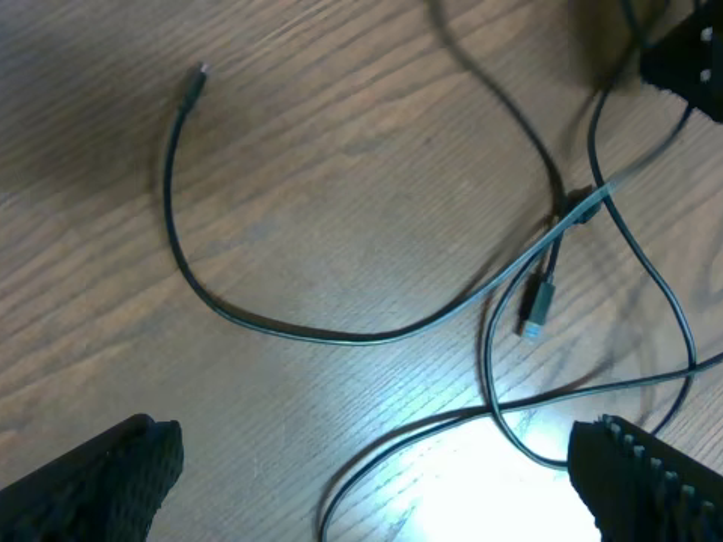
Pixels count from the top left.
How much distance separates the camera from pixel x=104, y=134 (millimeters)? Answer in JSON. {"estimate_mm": 282}
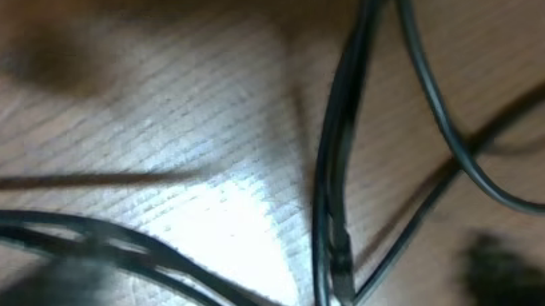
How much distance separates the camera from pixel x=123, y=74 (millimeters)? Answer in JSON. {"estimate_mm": 132}
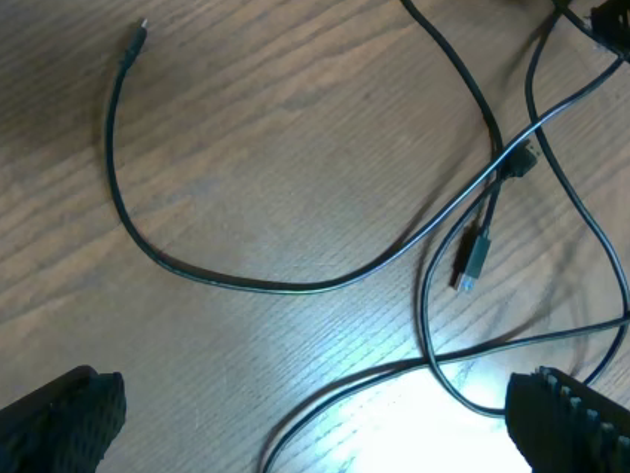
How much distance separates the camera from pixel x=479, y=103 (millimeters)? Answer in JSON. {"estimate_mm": 323}
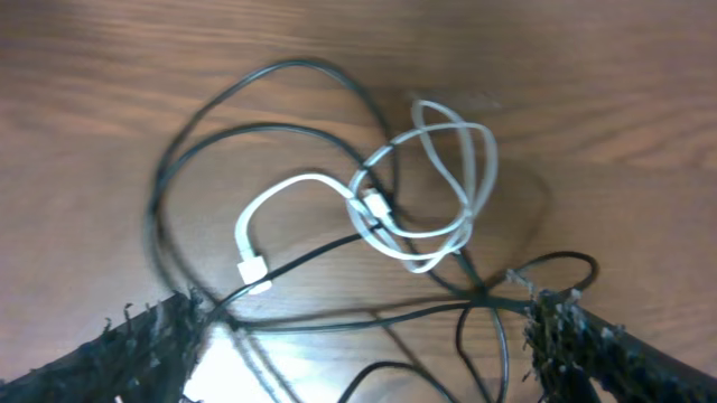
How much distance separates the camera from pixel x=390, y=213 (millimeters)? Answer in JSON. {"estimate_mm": 291}
